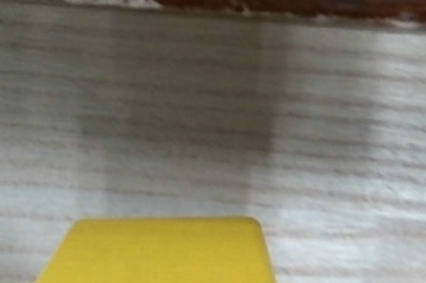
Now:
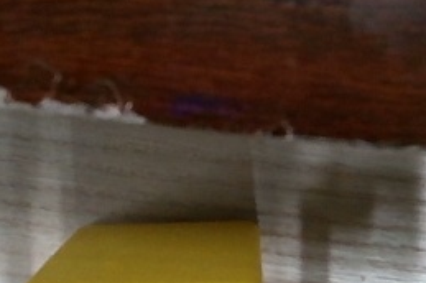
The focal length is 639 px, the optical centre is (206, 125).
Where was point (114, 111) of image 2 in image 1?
[140, 0]
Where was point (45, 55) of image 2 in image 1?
out of view
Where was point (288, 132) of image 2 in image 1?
[245, 9]
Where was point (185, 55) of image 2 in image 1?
out of view
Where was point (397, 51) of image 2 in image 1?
out of view
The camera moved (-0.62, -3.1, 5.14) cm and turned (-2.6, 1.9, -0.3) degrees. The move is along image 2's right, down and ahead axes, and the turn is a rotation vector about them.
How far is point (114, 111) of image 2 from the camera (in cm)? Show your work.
In image 1: (140, 0)
Lens distortion: small
Corrected for the turn = (140, 0) rotated by (2.6, -1.9, 0.3) degrees = (118, -31)
Parallax in y = -31 − 111 = -142 px
Pixels from centre = -31 − 125 = -156 px
Depth = (focal length × move down − pixels from centre × move ahead) / parallax = (639 × (-3.1) − (-156) × 5.14) / (-142) = (-1980.9 − (-801.84)) / (-142) = -1179.06 / (-142) = 8.3 cm
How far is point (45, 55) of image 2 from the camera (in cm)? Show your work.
In image 1: out of view, so can't triangulate
Depth ≈ 8.1 cm
